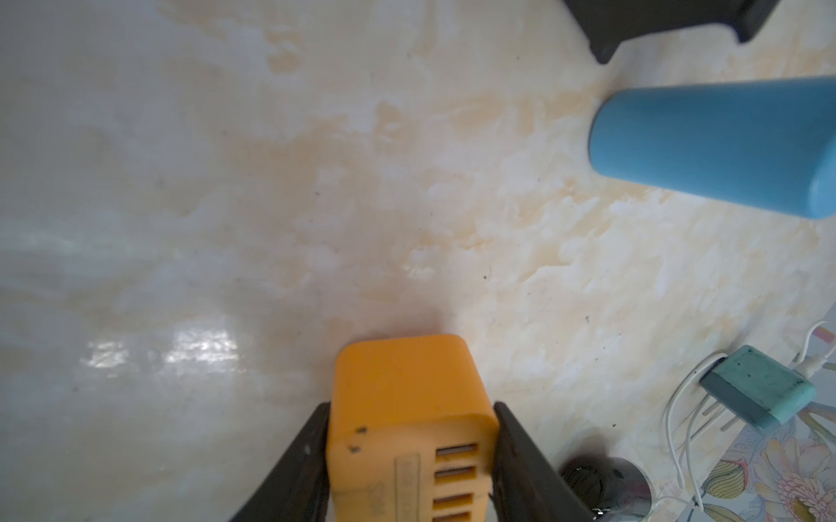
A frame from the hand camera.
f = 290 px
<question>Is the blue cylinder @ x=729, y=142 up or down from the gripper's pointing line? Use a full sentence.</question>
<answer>In the tool frame, the vertical direction toward the blue cylinder @ x=729, y=142 is up.</answer>
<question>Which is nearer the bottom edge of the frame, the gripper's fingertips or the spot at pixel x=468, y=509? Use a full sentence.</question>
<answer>The spot at pixel x=468, y=509 is closer to the bottom edge than the gripper's fingertips.</answer>
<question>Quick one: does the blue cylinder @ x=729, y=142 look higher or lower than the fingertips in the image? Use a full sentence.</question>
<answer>The blue cylinder @ x=729, y=142 is higher in the image.</answer>
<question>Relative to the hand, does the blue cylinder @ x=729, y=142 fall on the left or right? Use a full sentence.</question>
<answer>Compared with the jaws, the blue cylinder @ x=729, y=142 is off to the right.</answer>
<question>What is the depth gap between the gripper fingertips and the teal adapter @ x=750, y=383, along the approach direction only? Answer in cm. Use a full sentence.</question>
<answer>Looking down the gripper's axis, the fingertips are behind the teal adapter @ x=750, y=383 by 9 cm.</answer>
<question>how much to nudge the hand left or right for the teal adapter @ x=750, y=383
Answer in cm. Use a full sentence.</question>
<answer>Seen from the wrist camera, the teal adapter @ x=750, y=383 is offset from the fingertips by 25 cm right.</answer>
